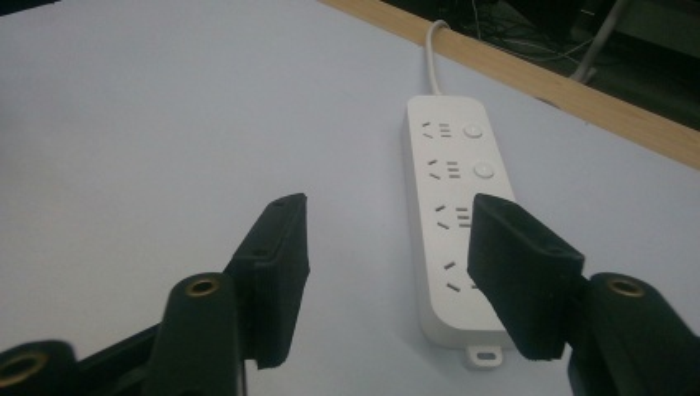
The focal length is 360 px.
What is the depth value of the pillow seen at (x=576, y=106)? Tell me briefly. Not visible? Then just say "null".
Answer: null
Can the camera see the strip right now?
Answer: Yep
